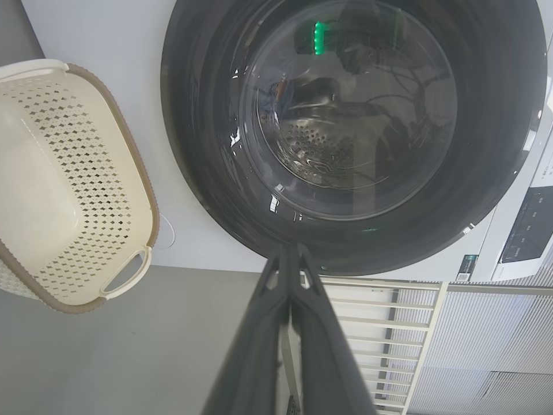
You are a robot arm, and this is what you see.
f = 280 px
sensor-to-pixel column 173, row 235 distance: 55.1 cm
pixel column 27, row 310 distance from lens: 41.0 cm
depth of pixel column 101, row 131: 41.9 cm
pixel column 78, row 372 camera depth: 48.9 cm
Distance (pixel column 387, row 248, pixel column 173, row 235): 38.6 cm
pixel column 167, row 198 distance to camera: 50.4 cm
